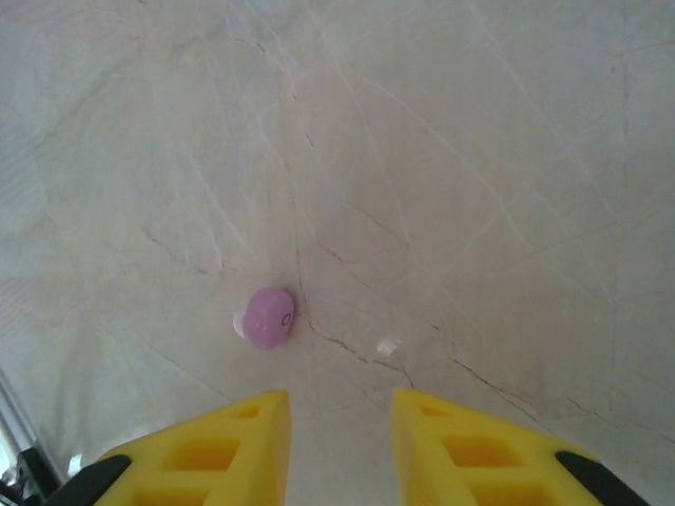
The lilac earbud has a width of 16 millimeters.
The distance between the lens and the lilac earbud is 140 millimeters.
